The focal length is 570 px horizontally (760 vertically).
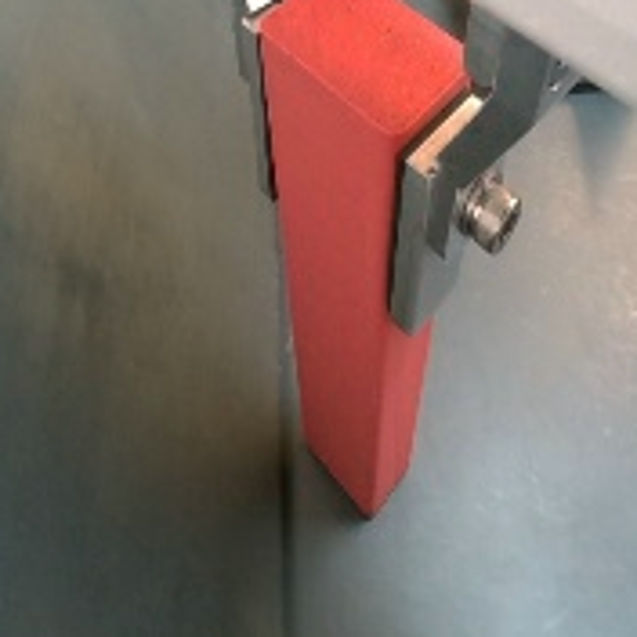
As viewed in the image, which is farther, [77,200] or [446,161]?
[77,200]

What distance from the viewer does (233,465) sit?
0.212m

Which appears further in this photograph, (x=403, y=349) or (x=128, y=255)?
(x=128, y=255)

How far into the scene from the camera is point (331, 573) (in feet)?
0.725

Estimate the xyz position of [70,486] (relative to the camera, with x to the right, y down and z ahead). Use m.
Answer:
(-0.073, 0.037, 0.166)

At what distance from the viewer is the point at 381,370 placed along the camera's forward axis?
166mm

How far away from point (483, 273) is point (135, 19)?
18.7 centimetres

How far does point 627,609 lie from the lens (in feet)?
0.697

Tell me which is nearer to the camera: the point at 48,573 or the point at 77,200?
the point at 48,573

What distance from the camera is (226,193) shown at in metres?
0.263

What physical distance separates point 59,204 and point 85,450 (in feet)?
0.219

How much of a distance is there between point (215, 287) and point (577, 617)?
0.173 meters

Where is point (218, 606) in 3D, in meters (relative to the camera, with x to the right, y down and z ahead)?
(-0.033, 0.073, 0.188)

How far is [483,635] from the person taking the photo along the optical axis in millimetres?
210

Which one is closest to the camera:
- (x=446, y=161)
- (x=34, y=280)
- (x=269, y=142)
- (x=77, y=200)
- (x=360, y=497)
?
(x=446, y=161)

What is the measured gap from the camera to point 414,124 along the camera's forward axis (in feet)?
0.370

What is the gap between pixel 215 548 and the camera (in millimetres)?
194

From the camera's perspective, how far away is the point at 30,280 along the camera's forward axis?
17.9 centimetres

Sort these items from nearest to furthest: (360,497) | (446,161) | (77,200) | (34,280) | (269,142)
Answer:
(446,161), (269,142), (34,280), (77,200), (360,497)

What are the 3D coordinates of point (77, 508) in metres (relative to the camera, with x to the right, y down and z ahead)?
(-0.071, 0.042, 0.165)

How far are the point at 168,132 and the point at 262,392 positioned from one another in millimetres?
95

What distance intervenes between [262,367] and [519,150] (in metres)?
0.177
